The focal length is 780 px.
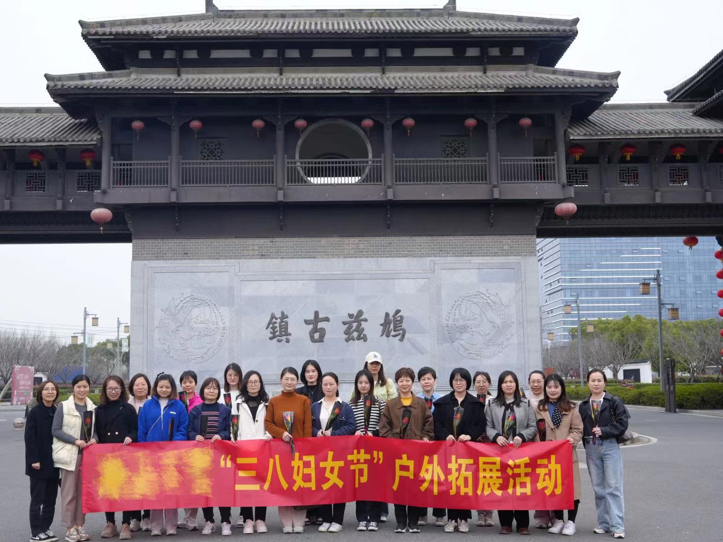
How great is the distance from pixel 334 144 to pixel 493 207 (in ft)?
15.2

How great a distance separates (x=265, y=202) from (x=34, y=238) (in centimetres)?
752

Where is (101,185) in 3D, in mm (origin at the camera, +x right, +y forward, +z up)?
(-6188, 18274, 2042)

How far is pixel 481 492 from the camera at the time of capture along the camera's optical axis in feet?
25.8

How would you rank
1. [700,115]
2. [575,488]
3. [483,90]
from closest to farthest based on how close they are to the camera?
[575,488]
[483,90]
[700,115]

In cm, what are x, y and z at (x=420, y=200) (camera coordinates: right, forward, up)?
(139, 1840, 167)

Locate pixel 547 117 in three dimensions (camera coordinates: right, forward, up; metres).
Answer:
(4.61, 19.49, 3.81)

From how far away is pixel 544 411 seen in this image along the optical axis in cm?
801

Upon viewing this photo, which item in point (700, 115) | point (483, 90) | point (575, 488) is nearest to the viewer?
point (575, 488)

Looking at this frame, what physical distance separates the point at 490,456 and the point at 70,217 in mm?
15670

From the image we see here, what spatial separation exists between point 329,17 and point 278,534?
1772 centimetres

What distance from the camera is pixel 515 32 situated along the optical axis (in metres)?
19.8

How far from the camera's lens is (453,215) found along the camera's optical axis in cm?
1911

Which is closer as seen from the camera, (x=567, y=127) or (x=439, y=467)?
(x=439, y=467)

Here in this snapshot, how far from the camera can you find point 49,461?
7451 millimetres

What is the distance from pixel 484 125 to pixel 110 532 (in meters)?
14.3

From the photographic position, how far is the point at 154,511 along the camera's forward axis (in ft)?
25.6

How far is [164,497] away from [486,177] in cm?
1292

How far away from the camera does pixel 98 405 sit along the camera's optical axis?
8.01 m

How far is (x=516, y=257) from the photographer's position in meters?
18.9

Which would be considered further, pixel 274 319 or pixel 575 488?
pixel 274 319

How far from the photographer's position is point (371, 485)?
8.08 metres

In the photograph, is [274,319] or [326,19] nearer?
[274,319]
